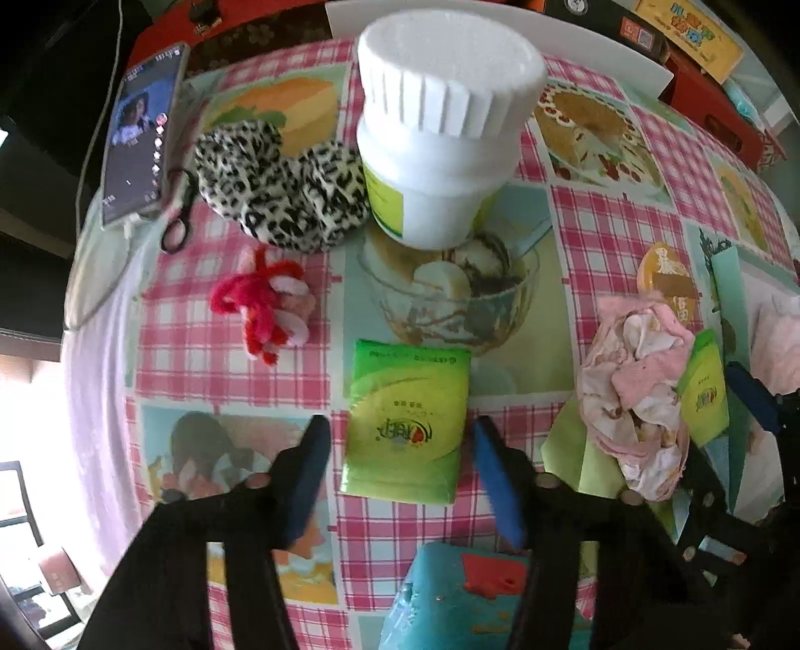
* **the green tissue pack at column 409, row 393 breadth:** 4.3cm.
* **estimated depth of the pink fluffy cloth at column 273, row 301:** 12.1cm.
